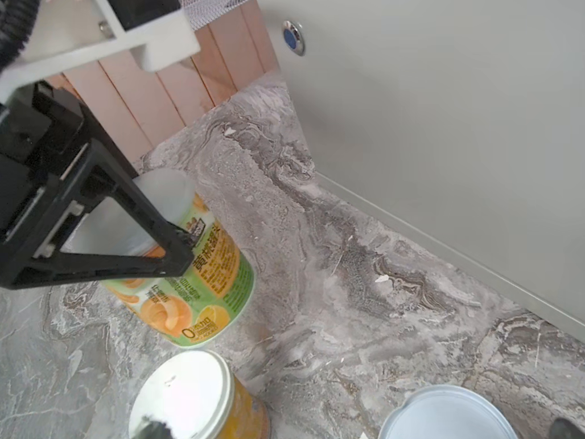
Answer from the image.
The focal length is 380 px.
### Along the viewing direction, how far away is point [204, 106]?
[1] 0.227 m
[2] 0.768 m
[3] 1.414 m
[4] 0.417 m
[2]

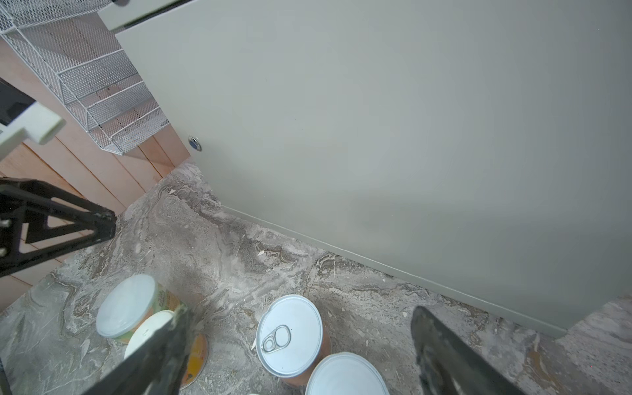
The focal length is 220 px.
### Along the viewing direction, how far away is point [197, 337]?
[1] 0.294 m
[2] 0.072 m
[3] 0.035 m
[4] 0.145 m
[1]

